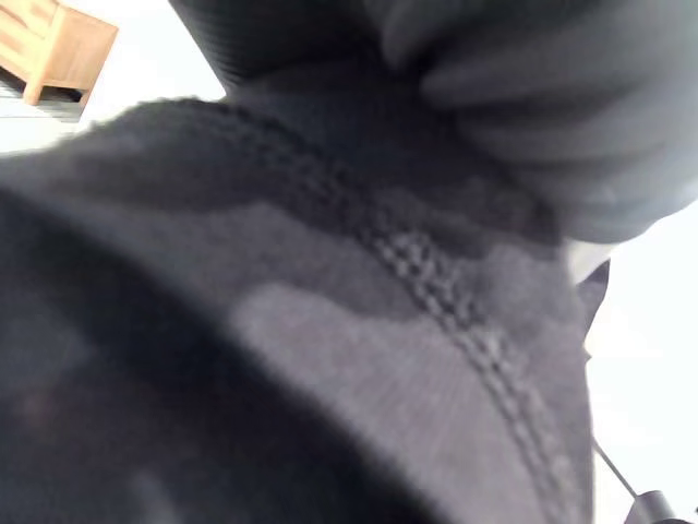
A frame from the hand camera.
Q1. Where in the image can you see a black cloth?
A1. <326, 348>

